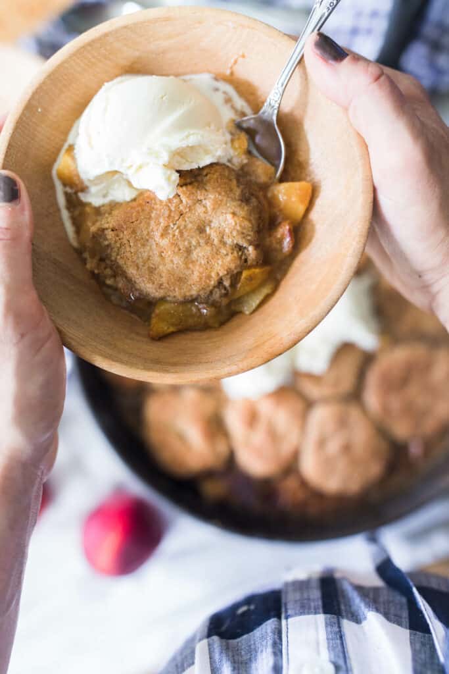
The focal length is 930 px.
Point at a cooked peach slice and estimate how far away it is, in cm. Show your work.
Location: (185, 317)
Edges: (150, 320), (229, 312)
Span in pixels = sqrt((229 - 150)^2 + (320 - 312)^2) = 79 px
Real span ≈ 3.5 cm
Distance from the camera = focal length * real span / span in pixels = 930 * 3.5 / 79 = 41.2 cm
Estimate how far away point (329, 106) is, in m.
0.40
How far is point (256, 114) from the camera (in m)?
0.41
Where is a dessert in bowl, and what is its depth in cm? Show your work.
Location: (176, 202)
Edges: (106, 85), (245, 313)
Span in pixels = sqrt((245 - 106)^2 + (313 - 85)^2) = 267 px
Real span ≈ 11.5 cm
Distance from the camera = focal length * real span / span in pixels = 930 * 11.5 / 267 = 40.1 cm
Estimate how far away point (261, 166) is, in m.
0.41
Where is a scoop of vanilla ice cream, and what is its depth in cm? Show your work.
Location: (152, 134)
Edges: (77, 166), (239, 96)
Span in pixels = sqrt((239 - 77)^2 + (166 - 96)^2) = 176 px
Real span ≈ 7.5 cm
Distance from the camera = focal length * real span / span in pixels = 930 * 7.5 / 176 = 39.6 cm
